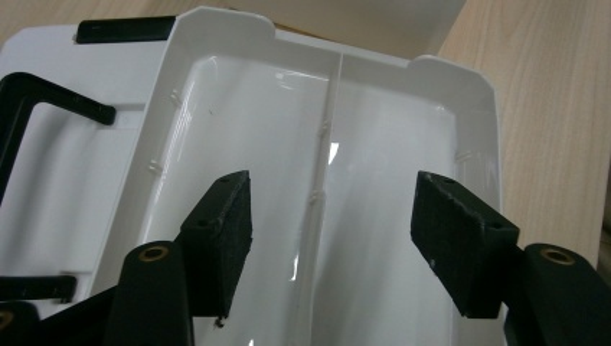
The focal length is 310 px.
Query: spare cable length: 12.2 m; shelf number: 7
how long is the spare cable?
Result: 12.2 m
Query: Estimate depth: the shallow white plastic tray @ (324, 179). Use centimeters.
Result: 18.6
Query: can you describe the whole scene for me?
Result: two gripper fingers reach in from the bottom of the view over a shiny white container with a raised ridge down the middle. it's on a light wood-look surface, and to the left there's a white panel with dark fittings on it.
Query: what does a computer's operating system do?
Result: it manages the hardware and lets other programs run on the computer.
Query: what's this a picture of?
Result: it's a close view from a robot gripper looking down into a white plastic tray that looks nearly empty.
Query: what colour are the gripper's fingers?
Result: black
